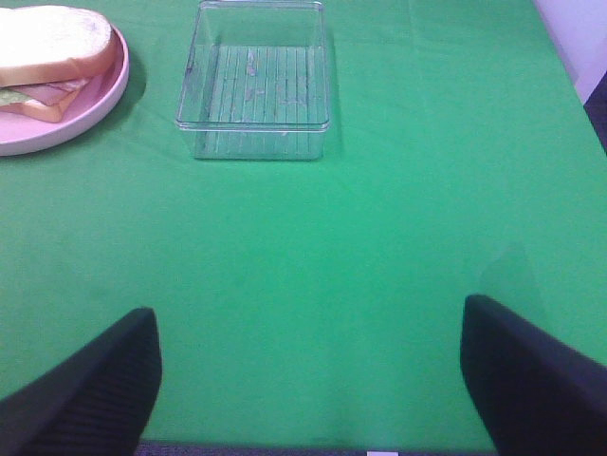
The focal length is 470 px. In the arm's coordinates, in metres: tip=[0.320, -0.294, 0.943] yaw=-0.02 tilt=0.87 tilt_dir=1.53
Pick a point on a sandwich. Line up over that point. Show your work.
Sandwich: pixel (52, 53)
Spot straight below the gripper: (288, 420)
Gap right in the picture ≈ -0.222 m
Gap up in the picture ≈ 0.314 m
Picture right, in the arm's axes = (cos(yaw), sin(yaw)) = (cos(-0.02), sin(-0.02)) = (1.000, -0.020)
Picture up, in the arm's axes = (-sin(yaw), cos(yaw)) = (0.020, 1.000)
Move = gap right × picture right + gap up × picture up = -0.222 × (1.000, -0.020) + 0.314 × (0.020, 1.000) = (-0.216, 0.318) m
Goal = tip + move = (0.320, -0.294) + (-0.216, 0.318) = (0.104, 0.024) m
Distance to move = √((-0.216)² + 0.318²) = 0.384 m
Lined up before moving (within 0.02 m)? 0.384 ≥ 0.02, so no
